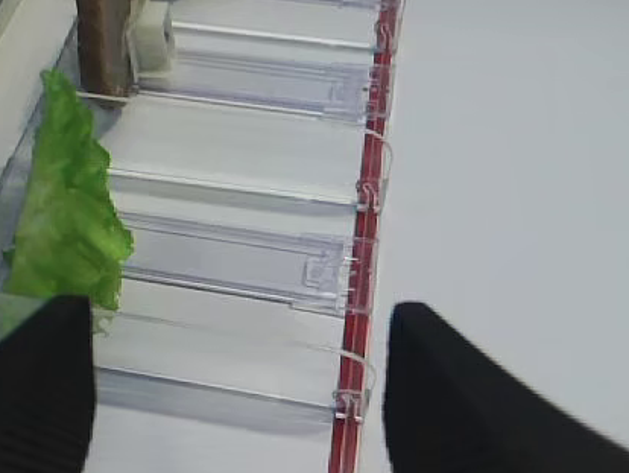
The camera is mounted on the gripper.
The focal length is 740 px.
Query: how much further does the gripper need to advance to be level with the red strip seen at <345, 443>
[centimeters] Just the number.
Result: 13.6
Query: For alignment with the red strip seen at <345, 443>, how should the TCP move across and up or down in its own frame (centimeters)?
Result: right by 4.0, then down by 14.0
